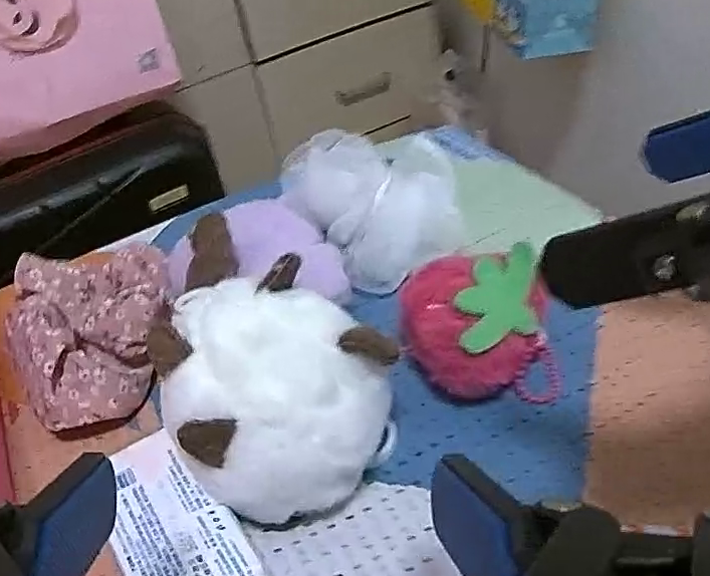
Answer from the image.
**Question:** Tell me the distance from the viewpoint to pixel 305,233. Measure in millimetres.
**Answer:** 345 millimetres

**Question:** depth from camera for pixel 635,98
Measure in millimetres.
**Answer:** 874 millimetres

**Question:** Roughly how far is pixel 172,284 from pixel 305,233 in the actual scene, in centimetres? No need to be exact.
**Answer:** 7 centimetres

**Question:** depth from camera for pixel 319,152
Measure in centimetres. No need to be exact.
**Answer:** 35 centimetres

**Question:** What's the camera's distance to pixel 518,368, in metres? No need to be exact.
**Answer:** 0.27 metres

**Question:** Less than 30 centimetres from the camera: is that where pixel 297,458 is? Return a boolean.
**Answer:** true

